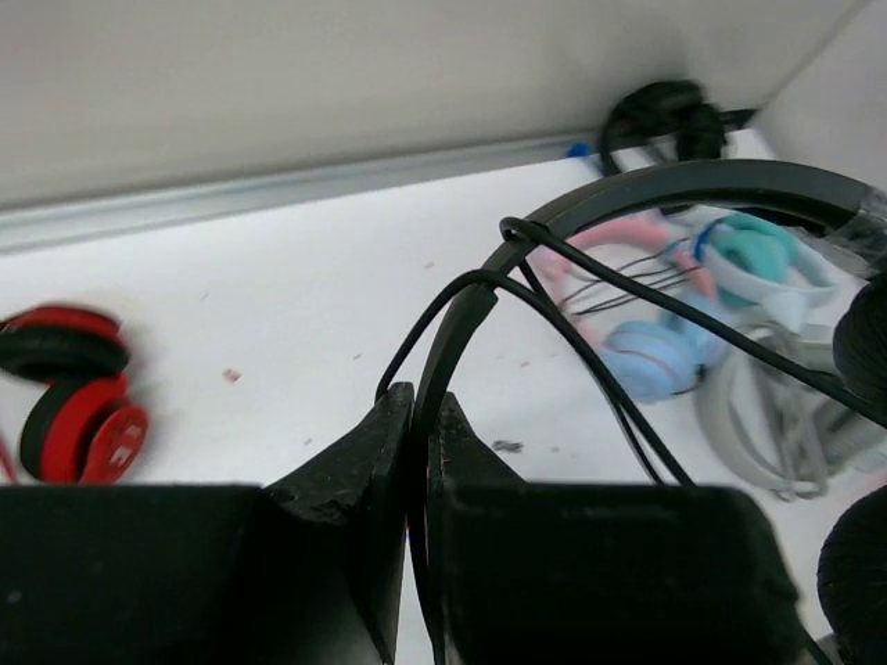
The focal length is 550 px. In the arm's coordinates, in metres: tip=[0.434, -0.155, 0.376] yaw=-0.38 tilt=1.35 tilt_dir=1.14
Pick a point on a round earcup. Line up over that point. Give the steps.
Round earcup: at (85, 430)
Going straight down, the gripper lands at: (421, 398)
Gap right in the image ≈ -0.191 m
Gap up in the image ≈ 0.056 m (measured in the arm's xy plane; from this camera angle, the point appears below the landing spot)
Image right, in the arm's axes = (cos(yaw), sin(yaw)) = (cos(-0.38), sin(-0.38)) = (0.929, -0.371)
Image up, in the arm's axes = (-sin(yaw), cos(yaw)) = (0.371, 0.929)
Move = gap right × image right + gap up × image up = -0.191 × (0.929, -0.371) + 0.056 × (0.371, 0.929) = (-0.157, 0.123) m
New position = tip + move = (0.434, -0.155) + (-0.157, 0.123) = (0.277, -0.032) m
Length of the move = √((-0.157)² + 0.123²) = 0.199 m
Lined up before the move (within 0.02 m)? 0.199 ≥ 0.02, so no
